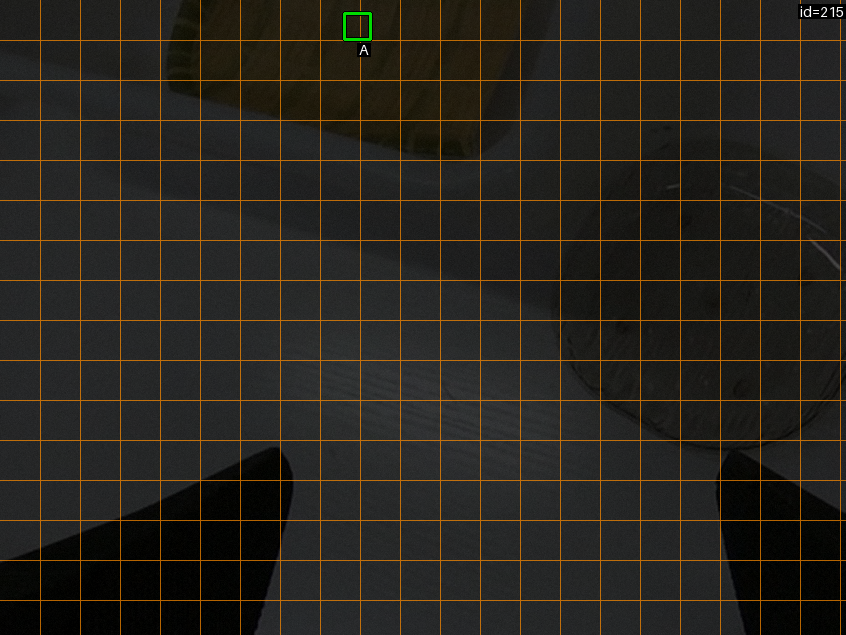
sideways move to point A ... left: 4in
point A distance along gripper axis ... 14in
